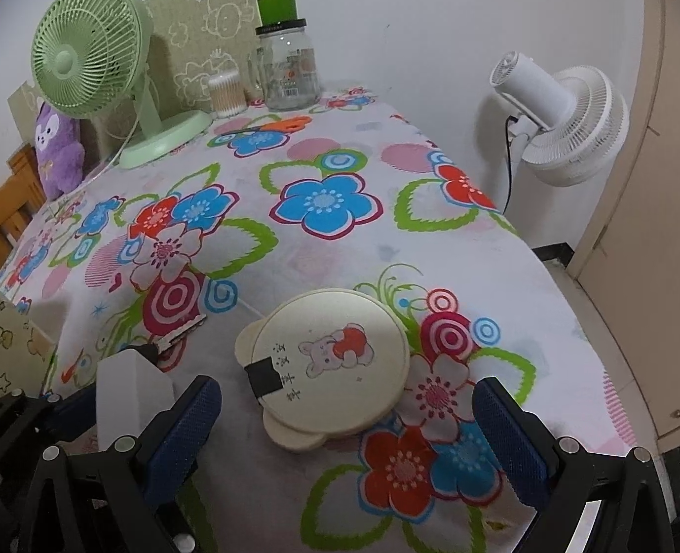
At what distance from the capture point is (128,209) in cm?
27.3

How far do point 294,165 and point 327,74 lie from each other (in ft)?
1.147

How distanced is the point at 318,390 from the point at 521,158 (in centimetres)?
60.8

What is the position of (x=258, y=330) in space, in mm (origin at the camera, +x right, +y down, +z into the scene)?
(-41, 26, 146)

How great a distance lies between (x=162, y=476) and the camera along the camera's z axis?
0.059 meters

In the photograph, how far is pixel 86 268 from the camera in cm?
21.5

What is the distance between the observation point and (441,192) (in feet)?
0.725

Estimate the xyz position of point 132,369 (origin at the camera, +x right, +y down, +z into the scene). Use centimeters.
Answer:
(-8.9, 3.8, 10.4)

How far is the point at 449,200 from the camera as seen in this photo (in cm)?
21.3

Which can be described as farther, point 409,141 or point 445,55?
point 445,55

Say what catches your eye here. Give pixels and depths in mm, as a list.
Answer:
- white fan [561, 118]: 392 mm

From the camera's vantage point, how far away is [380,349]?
0.131m

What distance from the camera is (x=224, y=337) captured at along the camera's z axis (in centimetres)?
15.3

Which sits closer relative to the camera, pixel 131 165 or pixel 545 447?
pixel 545 447

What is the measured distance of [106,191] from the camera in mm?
329

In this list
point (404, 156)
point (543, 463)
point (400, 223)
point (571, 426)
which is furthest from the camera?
point (404, 156)

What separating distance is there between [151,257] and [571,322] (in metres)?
0.293

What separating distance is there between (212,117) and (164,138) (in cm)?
11.9
